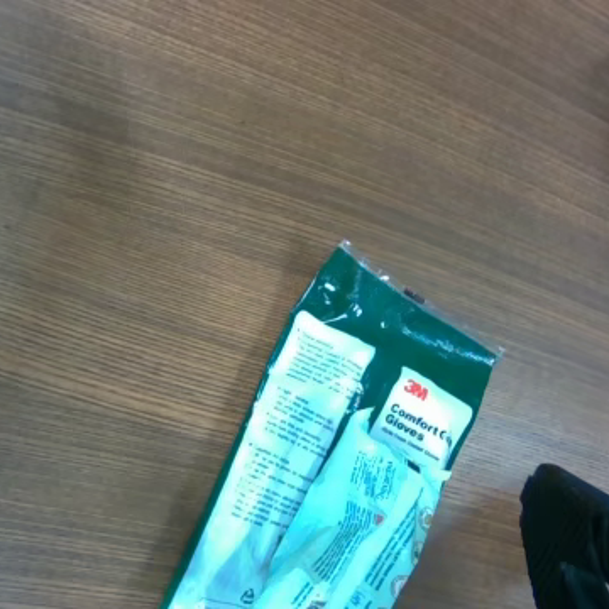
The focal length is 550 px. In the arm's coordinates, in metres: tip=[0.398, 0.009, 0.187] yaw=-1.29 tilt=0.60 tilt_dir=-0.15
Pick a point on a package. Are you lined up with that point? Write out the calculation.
Package: at (308, 538)
Where the gripper would land if lowered vertically: (128, 399)
Error right in the image ≈ 0.091 m
Error up in the image ≈ -0.071 m
Image right, in the arm's axes = (cos(yaw), sin(yaw)) = (cos(-1.29), sin(-1.29)) = (0.277, -0.961)
Image up, in the arm's axes = (-sin(yaw), cos(yaw)) = (0.961, 0.277)
Move = error right * image right + error up * image up = 0.091 * (0.277, -0.961) + (-0.071) * (0.961, 0.277) = (-0.043, -0.107) m
Goal = tip + move = (0.398, 0.009) + (-0.043, -0.107) = (0.355, -0.098) m
Length of the move = sqrt((-0.043)^2 + (-0.107)^2) = 0.115 m
Lined up (within 0.02 m)? 0.115 >= 0.02, so no
